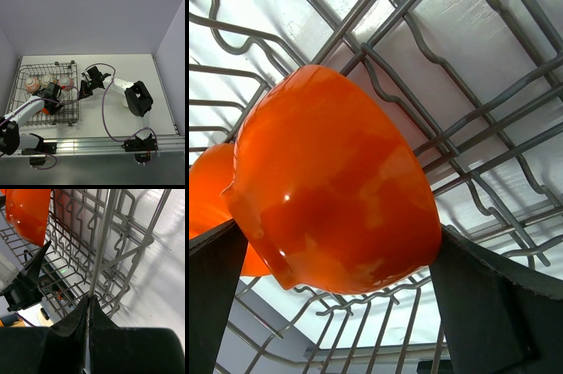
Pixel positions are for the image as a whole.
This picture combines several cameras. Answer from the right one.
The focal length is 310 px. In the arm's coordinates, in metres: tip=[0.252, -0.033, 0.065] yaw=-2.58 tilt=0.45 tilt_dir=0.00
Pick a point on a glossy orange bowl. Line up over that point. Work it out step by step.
Glossy orange bowl: at (335, 188)
Going straight down, the gripper lands at: (337, 225)
Error right in the image: about 0.011 m
Error up in the image: about 0.042 m
Image right, in the arm's axes = (cos(yaw), sin(yaw)) = (cos(-2.58), sin(-2.58)) = (-0.846, -0.533)
Image up, in the arm's axes = (-sin(yaw), cos(yaw)) = (0.533, -0.846)
Move = error right * image right + error up * image up = 0.011 * (-0.846, -0.533) + 0.042 * (0.533, -0.846) = (0.013, -0.041) m
Target = tip + move = (0.252, -0.033) + (0.013, -0.041) = (0.265, -0.074) m
Length of the move = sqrt(0.013^2 + (-0.041)^2) = 0.043 m
Lined up to begin with (within 0.02 m)? 0.043 >= 0.02, so no
